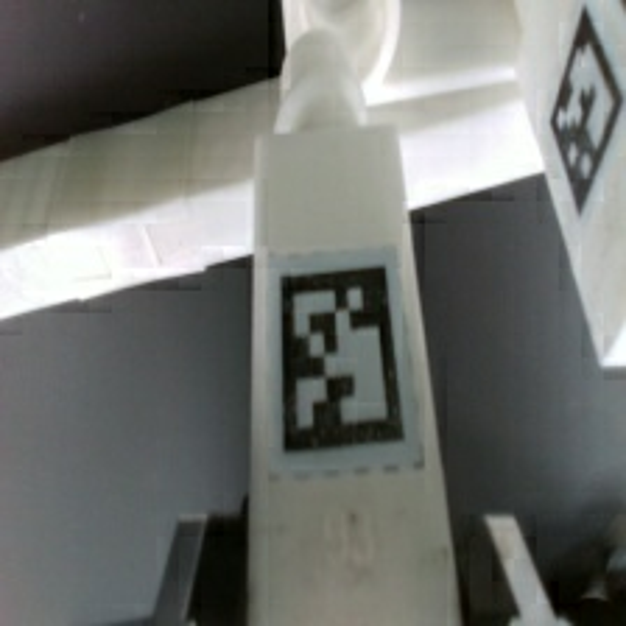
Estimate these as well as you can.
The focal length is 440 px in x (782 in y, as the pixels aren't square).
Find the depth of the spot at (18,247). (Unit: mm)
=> 165 mm.
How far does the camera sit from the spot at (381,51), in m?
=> 0.139 m.
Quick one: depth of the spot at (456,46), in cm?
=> 15.2 cm.
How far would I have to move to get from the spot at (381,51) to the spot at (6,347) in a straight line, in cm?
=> 21.4 cm.
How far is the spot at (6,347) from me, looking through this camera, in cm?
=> 23.3 cm.
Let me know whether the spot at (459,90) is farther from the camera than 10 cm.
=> Yes.
